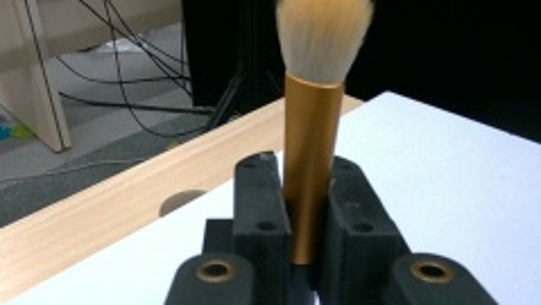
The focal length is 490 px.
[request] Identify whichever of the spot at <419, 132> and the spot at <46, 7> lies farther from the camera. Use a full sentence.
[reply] In terms of distance to the camera, between the spot at <419, 132> and the spot at <46, 7> the larger belongs to the spot at <46, 7>.
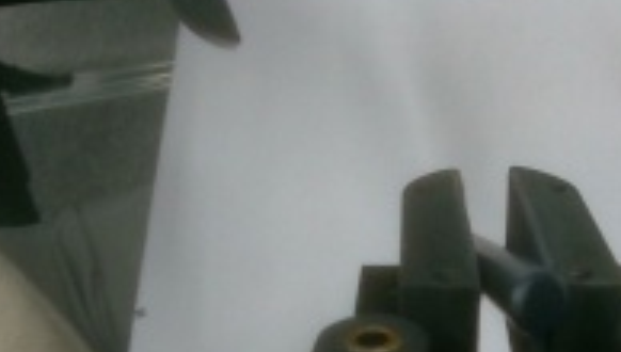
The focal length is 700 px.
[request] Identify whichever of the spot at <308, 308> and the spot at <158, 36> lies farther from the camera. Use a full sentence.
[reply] In terms of distance to the camera, between the spot at <308, 308> and the spot at <158, 36> the larger belongs to the spot at <158, 36>.
